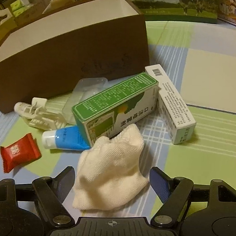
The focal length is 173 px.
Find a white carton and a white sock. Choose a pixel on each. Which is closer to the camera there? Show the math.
White carton: pixel (175, 107), depth ≈ 20.6 cm
White sock: pixel (110, 172), depth ≈ 17.1 cm
Comparison: 17.1 < 20.6
Closer: white sock
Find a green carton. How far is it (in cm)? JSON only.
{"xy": [113, 112], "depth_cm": 20.2}
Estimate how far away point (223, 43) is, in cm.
32.4
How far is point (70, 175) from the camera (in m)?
0.121
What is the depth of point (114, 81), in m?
0.316
